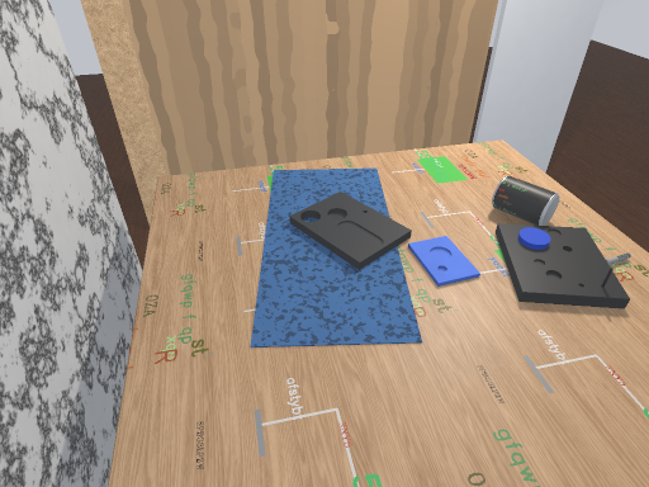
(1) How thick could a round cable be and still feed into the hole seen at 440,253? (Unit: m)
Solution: 0.040 m
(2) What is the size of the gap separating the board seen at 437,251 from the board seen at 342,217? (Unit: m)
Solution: 0.014 m
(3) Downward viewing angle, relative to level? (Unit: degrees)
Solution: 38 degrees
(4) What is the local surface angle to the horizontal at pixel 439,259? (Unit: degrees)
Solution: 7 degrees
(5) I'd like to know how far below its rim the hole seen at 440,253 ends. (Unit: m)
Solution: 0.005 m
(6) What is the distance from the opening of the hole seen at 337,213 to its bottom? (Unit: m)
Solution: 0.011 m
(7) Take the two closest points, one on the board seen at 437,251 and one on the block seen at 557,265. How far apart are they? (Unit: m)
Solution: 0.054 m
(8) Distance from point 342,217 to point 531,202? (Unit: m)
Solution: 0.376 m
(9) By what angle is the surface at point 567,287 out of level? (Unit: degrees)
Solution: 0 degrees
